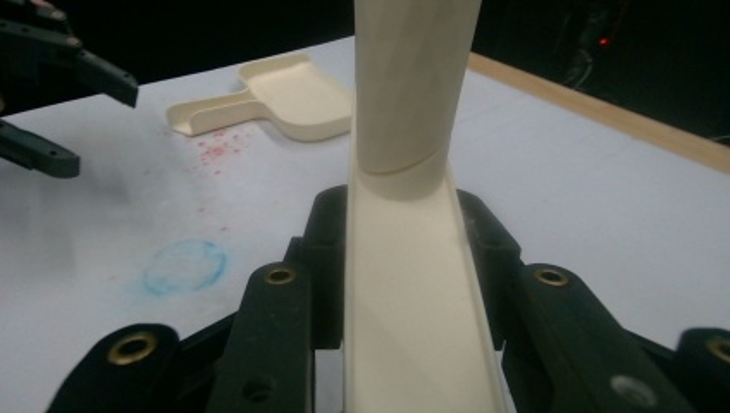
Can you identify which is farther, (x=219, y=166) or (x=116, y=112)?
(x=116, y=112)

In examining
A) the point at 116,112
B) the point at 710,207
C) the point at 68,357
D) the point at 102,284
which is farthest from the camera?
the point at 116,112

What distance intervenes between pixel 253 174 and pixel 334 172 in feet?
0.214

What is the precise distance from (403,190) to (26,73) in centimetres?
28.2

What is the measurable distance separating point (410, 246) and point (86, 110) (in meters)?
0.428

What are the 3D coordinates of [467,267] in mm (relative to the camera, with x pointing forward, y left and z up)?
(80, -22, -13)

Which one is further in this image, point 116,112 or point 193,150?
point 116,112

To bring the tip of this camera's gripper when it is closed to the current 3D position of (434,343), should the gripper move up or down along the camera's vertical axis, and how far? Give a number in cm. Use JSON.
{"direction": "down", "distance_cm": 1.7}

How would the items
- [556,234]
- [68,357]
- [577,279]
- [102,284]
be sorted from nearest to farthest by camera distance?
1. [577,279]
2. [68,357]
3. [102,284]
4. [556,234]

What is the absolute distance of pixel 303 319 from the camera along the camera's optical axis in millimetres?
61

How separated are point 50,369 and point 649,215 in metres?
0.379

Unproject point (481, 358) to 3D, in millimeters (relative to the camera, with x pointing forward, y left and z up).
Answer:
(67, -21, -27)

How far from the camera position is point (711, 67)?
128.2cm

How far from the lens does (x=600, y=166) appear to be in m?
0.315

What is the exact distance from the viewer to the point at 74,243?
0.244 meters

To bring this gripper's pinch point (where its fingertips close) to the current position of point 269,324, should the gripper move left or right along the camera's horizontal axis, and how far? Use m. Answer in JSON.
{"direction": "left", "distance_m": 0.024}

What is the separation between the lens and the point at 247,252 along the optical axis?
0.240 metres

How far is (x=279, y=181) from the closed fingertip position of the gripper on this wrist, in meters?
0.199

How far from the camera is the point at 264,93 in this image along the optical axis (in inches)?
16.09

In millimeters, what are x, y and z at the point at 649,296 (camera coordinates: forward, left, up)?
(217, -168, -52)

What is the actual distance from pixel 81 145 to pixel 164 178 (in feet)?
0.340

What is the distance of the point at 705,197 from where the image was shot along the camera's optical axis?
0.940 feet

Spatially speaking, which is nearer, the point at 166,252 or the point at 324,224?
the point at 324,224

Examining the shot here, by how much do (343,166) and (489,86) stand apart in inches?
9.04

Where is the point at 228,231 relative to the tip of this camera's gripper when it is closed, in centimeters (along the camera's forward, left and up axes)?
(14.0, 10.1, -0.8)

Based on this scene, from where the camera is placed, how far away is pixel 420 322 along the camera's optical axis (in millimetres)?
72

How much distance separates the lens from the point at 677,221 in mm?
266
